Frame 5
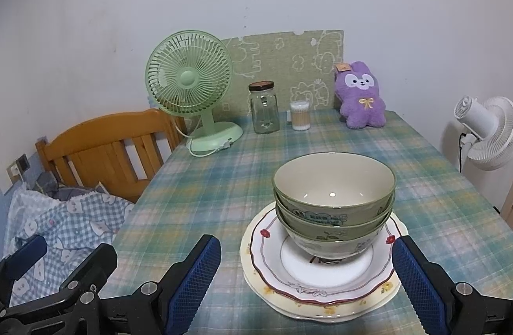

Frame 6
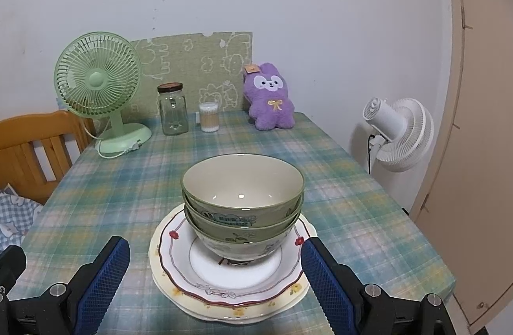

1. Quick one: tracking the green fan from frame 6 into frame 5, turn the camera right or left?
right
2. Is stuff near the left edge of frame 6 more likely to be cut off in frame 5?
no
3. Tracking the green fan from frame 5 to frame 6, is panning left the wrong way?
no
